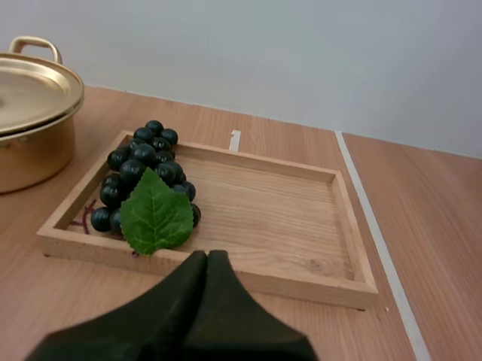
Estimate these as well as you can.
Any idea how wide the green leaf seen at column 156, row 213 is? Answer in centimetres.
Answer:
Around 5.3 centimetres
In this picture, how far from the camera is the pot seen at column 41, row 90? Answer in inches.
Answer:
Around 11.1 inches
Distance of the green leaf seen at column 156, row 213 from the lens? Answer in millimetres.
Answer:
Around 216 millimetres
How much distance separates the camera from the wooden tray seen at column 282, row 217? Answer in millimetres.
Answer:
Around 294 millimetres
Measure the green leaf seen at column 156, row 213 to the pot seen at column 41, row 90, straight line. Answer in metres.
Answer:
Around 0.187 metres
